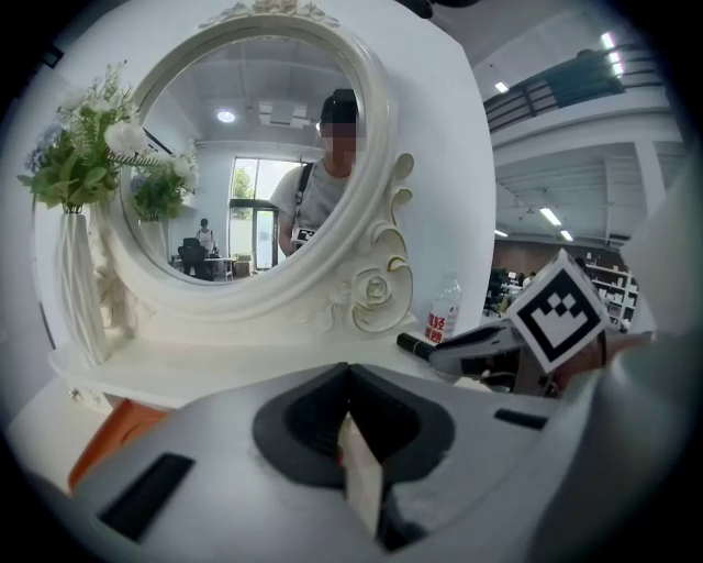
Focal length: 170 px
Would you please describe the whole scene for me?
A white vanity with a decorative framed mirror stands against a white wall, with a pale vase of white and blue flowers on the left and a clear bottle with red lettering on the right. The mirror reflects a person in a dark cap and light shirt, along with a bright window or doorway and someone farther back. Grey gripper jaws with black pads fill the foreground, a black-and-white square marker is on the right, and an open room with ceiling lights and shelves lies beyond.

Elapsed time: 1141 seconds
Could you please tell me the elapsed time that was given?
1141 seconds

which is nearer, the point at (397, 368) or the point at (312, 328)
The point at (397, 368).

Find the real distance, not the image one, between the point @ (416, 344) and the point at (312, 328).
16.7 centimeters.

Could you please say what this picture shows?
A fisheye view shows grey gripper jaws in front of a white dressing table with an ornate mirror, a vase of flowers and a plastic bottle, inside a large bright room.

